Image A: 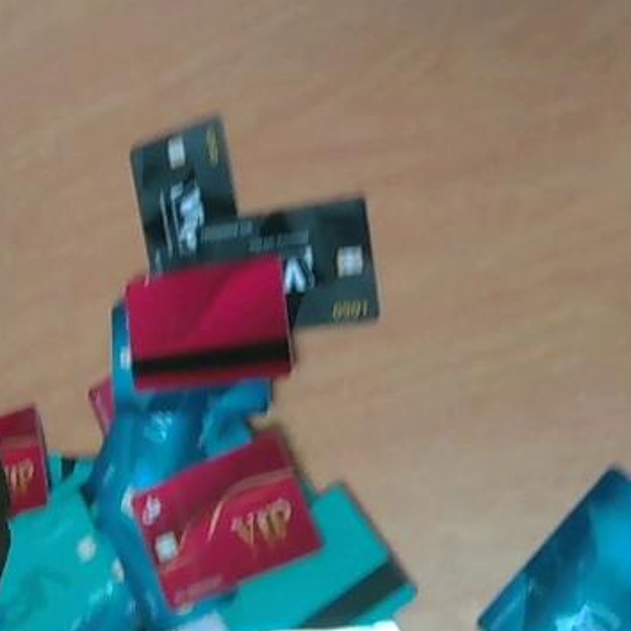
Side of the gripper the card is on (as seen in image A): left
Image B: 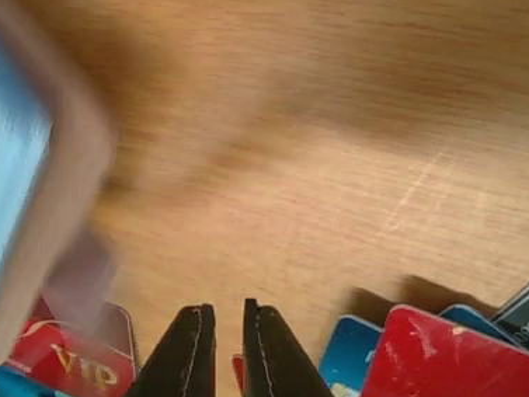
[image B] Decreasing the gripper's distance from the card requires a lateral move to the right.
